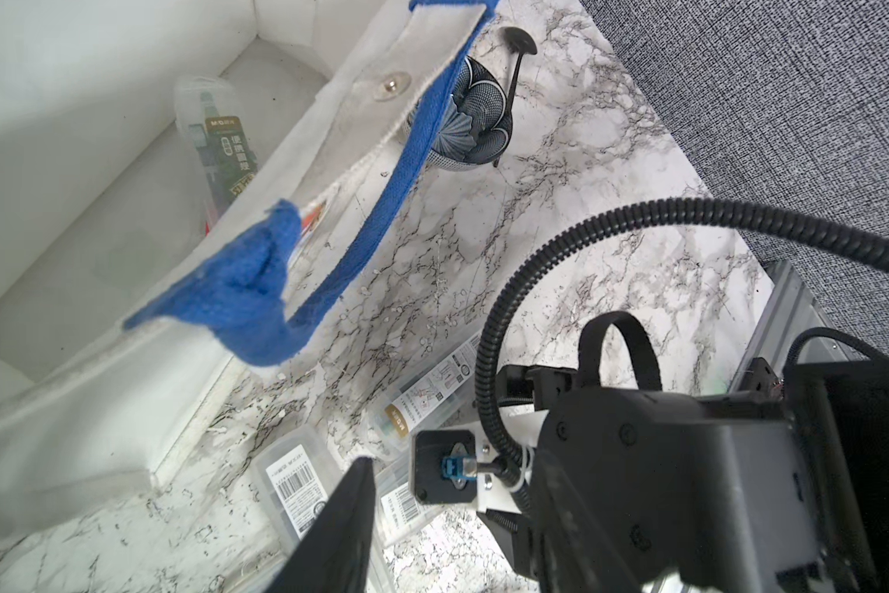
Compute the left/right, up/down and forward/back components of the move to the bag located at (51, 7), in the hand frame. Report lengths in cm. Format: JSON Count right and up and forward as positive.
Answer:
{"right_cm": -20.5, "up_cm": 10.2, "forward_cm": 17.3}
